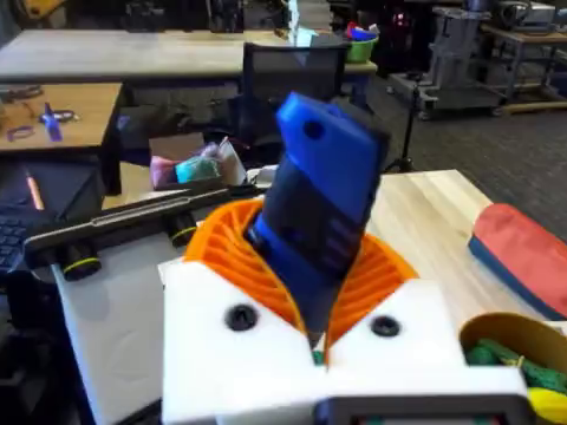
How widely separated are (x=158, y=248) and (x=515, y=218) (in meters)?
0.583

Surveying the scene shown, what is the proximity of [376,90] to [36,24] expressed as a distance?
3.033 meters

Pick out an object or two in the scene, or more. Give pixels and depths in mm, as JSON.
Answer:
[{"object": "bucket", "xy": [528, 353], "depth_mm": 472}]

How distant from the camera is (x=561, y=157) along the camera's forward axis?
10.981 ft

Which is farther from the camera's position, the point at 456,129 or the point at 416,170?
the point at 456,129

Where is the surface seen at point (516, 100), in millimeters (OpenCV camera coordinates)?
(2422, -1162, 4308)

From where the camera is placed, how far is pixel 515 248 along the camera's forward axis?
25.62 inches

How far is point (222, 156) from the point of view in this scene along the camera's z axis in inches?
43.94

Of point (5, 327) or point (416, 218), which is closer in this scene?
point (5, 327)

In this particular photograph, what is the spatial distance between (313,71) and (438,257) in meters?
1.412

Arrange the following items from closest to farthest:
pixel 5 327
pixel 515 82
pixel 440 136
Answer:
pixel 5 327
pixel 440 136
pixel 515 82

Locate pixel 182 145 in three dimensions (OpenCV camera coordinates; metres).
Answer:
(-0.272, -0.182, 1.192)

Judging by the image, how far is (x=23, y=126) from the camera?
1.398m

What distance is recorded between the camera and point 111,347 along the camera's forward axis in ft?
0.861

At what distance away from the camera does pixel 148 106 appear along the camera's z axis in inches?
107.46

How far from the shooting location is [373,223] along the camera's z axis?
2.631 feet

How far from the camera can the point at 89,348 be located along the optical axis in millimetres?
257

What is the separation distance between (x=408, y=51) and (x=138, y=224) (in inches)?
190.01
